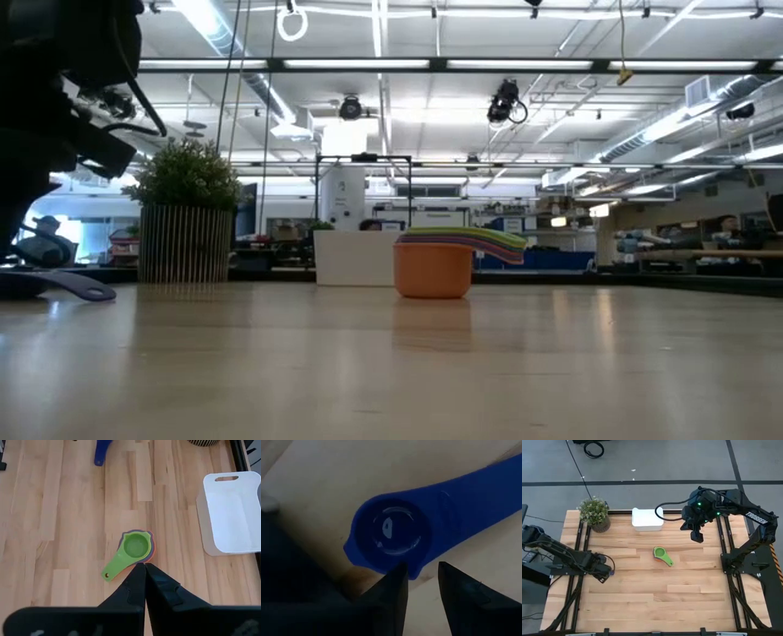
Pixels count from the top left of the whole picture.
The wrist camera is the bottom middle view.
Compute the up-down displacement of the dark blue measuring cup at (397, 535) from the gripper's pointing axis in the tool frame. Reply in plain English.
1.7 cm up relative to the gripper axis.
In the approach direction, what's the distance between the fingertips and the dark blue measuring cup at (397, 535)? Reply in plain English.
Around 1.8 cm forward.
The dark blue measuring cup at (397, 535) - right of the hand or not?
No
